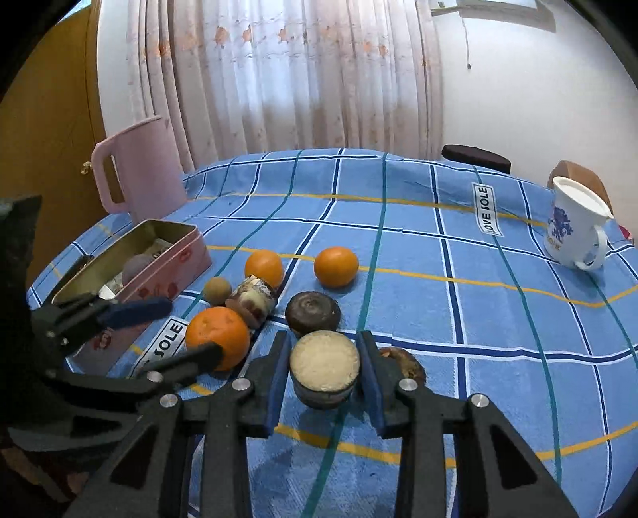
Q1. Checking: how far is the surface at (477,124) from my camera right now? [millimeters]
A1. 1640 millimeters, roughly.

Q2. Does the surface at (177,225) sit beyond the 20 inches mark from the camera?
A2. Nope.

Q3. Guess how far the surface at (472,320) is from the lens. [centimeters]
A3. Roughly 16.5 centimeters.

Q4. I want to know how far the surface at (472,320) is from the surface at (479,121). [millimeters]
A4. ~2476 millimeters

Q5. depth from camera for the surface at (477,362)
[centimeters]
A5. About 13.6 centimeters.

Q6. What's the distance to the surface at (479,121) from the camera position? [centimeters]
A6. Approximately 160.4 centimeters.

